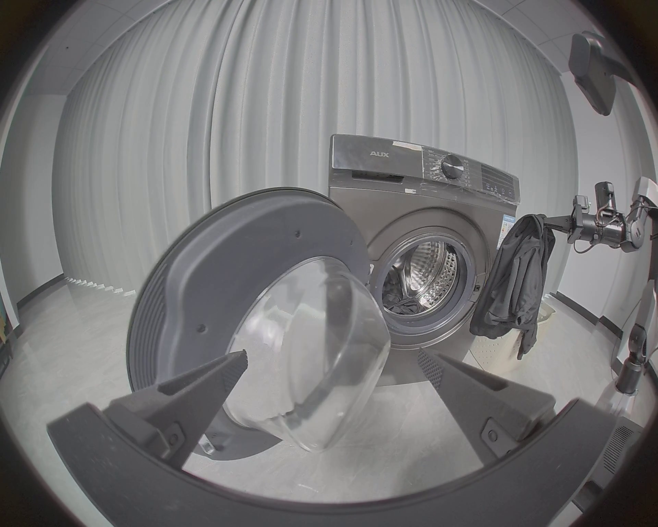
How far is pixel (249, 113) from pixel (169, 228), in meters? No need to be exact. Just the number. 0.82
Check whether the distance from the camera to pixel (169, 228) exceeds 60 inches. no
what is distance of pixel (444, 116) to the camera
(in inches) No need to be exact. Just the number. 30
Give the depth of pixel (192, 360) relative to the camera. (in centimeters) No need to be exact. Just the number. 12
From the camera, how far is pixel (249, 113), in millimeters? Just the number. 693
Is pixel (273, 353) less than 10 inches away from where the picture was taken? yes
